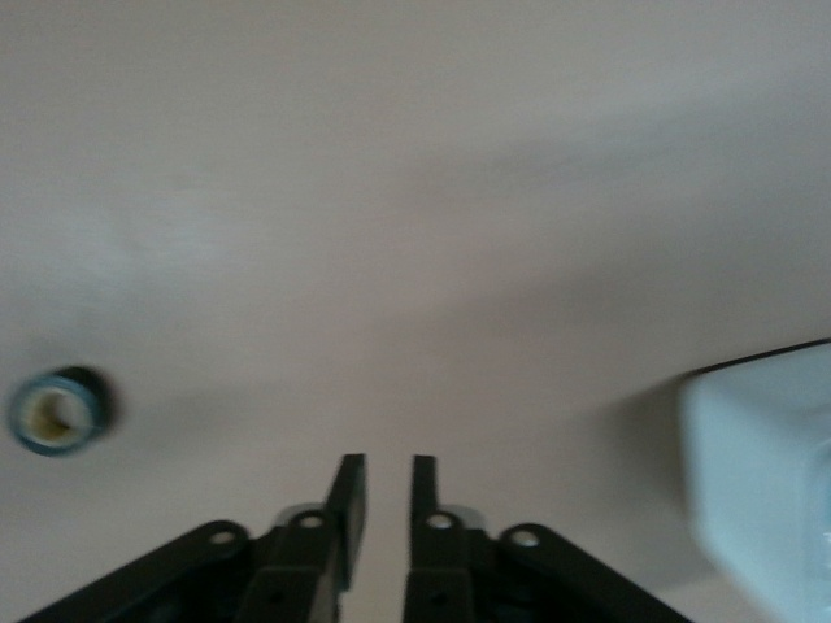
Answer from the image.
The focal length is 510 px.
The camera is 309 mm above the table.
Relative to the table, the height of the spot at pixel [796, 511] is 84 mm.
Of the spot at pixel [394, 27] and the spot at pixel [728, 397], the spot at pixel [394, 27] is lower.
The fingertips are 162 mm off the table.
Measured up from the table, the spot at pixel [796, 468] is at 83 mm.
